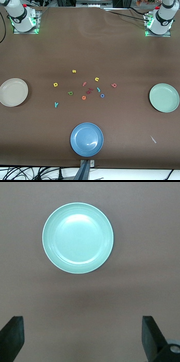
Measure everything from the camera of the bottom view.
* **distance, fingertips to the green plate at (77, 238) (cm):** 41.7
